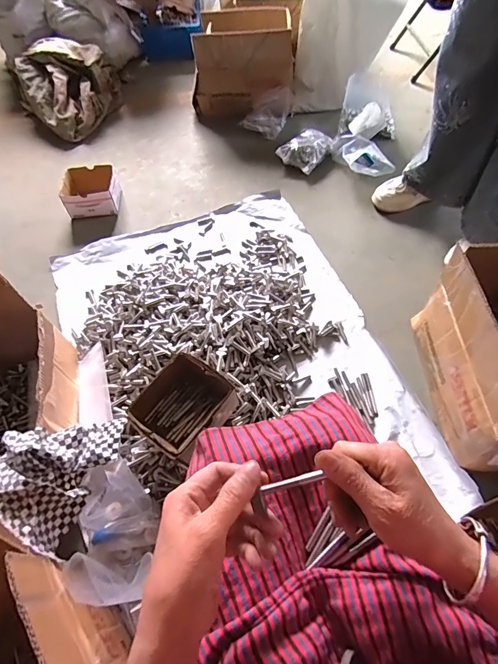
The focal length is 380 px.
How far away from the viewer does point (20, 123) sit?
152.0cm

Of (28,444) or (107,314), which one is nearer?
(28,444)

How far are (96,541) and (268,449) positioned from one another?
44.1 centimetres

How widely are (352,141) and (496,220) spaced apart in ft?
1.819

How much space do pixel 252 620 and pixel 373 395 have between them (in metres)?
0.577

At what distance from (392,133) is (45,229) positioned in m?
1.240

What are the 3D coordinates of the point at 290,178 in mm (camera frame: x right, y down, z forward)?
(138, -514, 1264)

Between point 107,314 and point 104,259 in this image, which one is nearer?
point 107,314

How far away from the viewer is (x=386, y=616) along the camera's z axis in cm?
32.0

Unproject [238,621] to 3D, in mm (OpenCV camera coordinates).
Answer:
(-9, 245, 320)

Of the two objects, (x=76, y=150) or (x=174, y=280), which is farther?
(x=76, y=150)

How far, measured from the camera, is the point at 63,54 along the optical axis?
143.7 centimetres

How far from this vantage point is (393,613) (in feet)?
1.050

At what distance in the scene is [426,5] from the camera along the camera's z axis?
1498 mm

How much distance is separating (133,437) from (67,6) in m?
1.804

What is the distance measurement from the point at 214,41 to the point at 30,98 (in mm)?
729

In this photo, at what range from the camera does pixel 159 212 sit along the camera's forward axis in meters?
1.172

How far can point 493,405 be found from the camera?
1.992 ft

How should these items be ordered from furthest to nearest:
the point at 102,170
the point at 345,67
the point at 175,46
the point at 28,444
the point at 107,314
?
1. the point at 175,46
2. the point at 345,67
3. the point at 102,170
4. the point at 107,314
5. the point at 28,444

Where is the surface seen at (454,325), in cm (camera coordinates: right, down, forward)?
(39.5, -1.2, 72.6)

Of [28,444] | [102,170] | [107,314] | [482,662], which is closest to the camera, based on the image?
[482,662]

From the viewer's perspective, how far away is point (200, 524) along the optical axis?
25.3 cm

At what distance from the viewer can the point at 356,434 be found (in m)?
0.416
